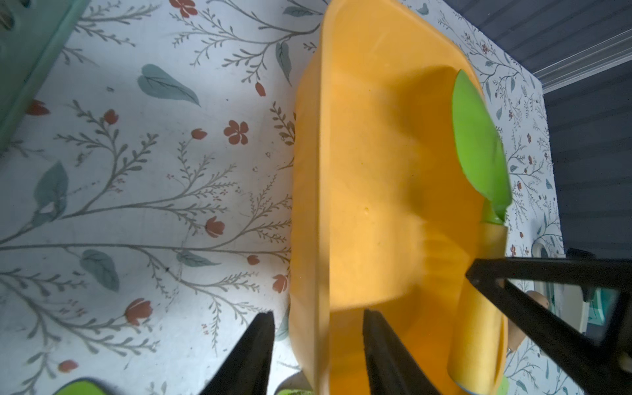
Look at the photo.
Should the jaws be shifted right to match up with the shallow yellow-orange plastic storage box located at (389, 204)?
Yep
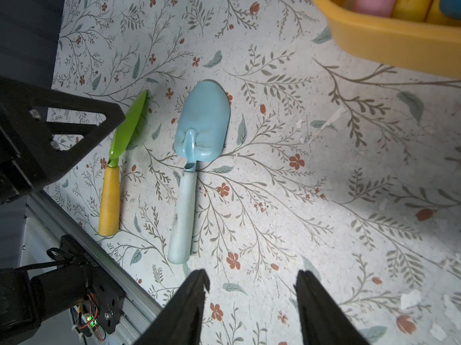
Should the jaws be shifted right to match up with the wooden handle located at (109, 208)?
Nope
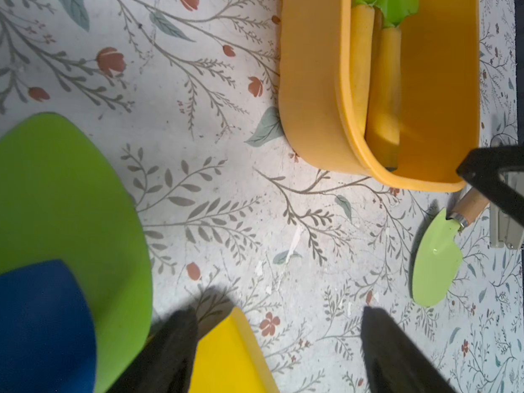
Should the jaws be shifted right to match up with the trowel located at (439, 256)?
Yep
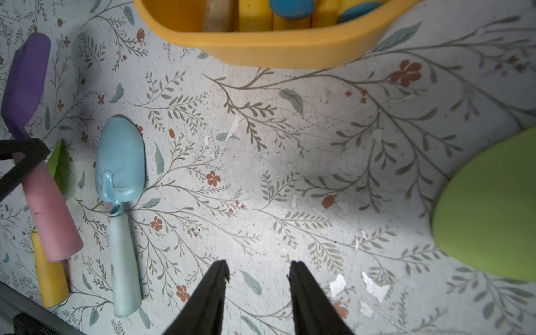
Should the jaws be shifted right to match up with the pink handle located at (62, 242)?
Nope
